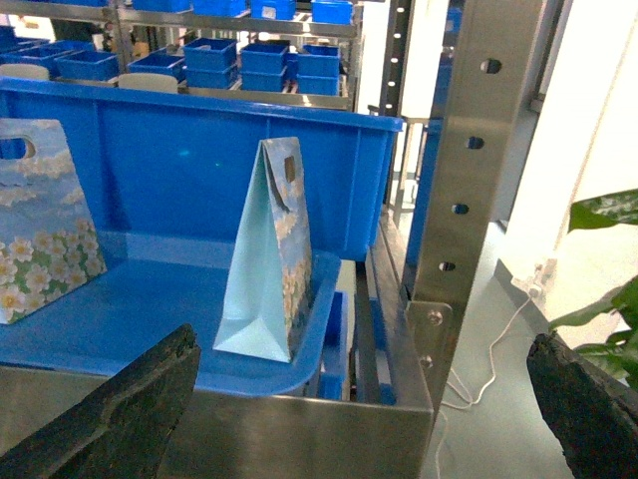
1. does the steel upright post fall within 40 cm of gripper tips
Yes.
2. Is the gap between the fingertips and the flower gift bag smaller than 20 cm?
No.
